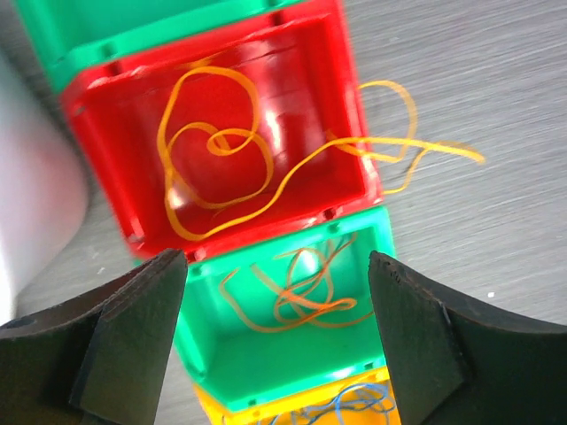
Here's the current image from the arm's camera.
Seen from the camera, the surface at (72, 407) lies at a depth of 6.8 cm.
The distance between the lens and the surface at (51, 54) is 20.8 cm.
The distance from the surface at (283, 275) to the surface at (72, 407) is 24.2 cm.
